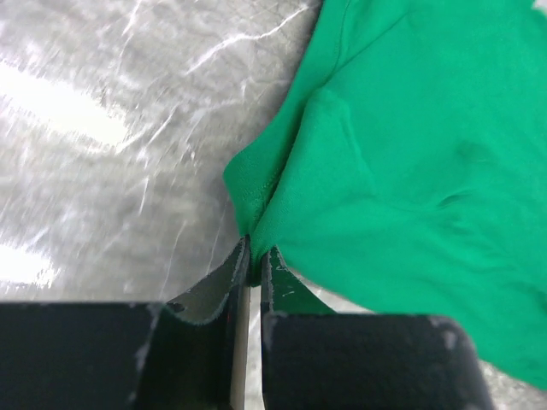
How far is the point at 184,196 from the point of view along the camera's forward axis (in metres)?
0.189

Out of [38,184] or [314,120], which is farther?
[314,120]

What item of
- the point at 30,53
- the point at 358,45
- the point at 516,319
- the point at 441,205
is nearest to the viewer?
the point at 30,53

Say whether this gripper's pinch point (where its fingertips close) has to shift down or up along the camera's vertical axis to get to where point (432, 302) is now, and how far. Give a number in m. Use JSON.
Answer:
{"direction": "down", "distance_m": 0.062}

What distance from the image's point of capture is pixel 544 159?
312 millimetres

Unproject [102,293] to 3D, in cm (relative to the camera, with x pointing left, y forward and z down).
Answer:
(8.8, 17.2, 4.5)

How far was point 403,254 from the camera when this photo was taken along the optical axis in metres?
0.258

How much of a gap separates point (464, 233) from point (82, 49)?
29.8 cm

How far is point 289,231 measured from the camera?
207 millimetres

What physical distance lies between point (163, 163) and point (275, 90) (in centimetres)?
8.4

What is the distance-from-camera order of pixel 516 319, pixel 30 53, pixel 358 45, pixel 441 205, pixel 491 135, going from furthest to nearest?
pixel 516 319
pixel 491 135
pixel 441 205
pixel 358 45
pixel 30 53

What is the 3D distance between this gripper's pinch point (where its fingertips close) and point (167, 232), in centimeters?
6.4

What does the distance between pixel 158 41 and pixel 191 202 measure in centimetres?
8.7

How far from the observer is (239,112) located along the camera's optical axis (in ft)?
0.658

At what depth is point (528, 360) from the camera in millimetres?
318

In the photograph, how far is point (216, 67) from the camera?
191mm

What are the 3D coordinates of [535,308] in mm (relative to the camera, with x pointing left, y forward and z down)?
(-253, 318, 98)

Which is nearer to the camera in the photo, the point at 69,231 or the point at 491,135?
the point at 69,231

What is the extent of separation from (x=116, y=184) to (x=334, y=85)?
15.0 centimetres

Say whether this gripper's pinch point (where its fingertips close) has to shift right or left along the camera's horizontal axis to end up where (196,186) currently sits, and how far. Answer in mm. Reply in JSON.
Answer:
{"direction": "left", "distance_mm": 38}

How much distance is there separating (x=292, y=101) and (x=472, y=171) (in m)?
0.178

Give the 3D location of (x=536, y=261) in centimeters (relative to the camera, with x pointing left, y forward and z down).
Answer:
(-25.0, 31.3, 5.2)

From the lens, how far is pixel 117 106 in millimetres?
168

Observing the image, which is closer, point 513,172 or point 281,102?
point 281,102

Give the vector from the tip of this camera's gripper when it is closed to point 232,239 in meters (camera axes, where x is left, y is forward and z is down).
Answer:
(0.019, 0.056, 0.002)

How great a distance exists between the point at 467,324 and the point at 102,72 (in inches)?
13.16

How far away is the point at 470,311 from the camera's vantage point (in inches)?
11.58
